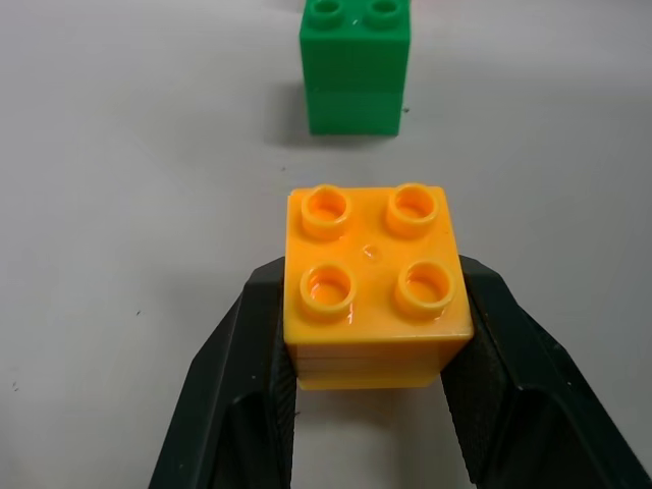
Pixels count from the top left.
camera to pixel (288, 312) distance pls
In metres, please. 0.070 metres.
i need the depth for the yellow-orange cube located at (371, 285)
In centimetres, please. 7.3 centimetres.
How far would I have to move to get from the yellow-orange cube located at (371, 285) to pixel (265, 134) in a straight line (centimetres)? 9.3 centimetres.
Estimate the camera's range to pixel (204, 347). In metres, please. 0.069 metres.
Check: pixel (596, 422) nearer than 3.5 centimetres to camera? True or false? False.
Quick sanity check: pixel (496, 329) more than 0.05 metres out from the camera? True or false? True.
